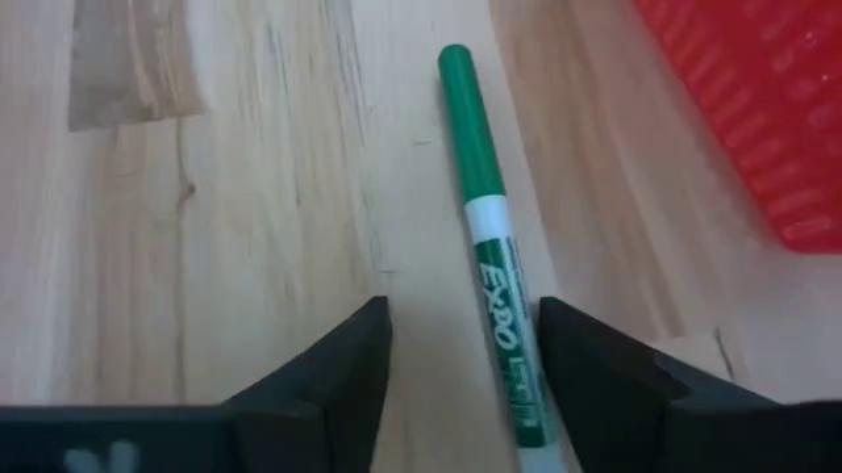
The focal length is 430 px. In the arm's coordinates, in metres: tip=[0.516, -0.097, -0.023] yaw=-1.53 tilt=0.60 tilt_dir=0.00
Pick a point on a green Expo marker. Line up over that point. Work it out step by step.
Green Expo marker: at (490, 263)
Spot straight below the gripper: (462, 311)
Offset right in the image ~ 0.003 m
Offset up in the image ~ 0.008 m
Image right, in the arm's axes = (cos(yaw), sin(yaw)) = (cos(-1.53), sin(-1.53)) = (0.041, -0.999)
Image up, in the arm's axes = (-sin(yaw), cos(yaw)) = (0.999, 0.041)
Move = offset right * image right + offset up * image up = 0.003 * (0.041, -0.999) + 0.008 * (0.999, 0.041) = (0.008, -0.003) m
Target = tip + move = (0.516, -0.097) + (0.008, -0.003) = (0.524, -0.100) m
Length of the move = sqrt(0.008**2 + (-0.003)**2) = 0.009 m
Lined up to begin with (within 0.02 m)? 0.009 < 0.02, so yes
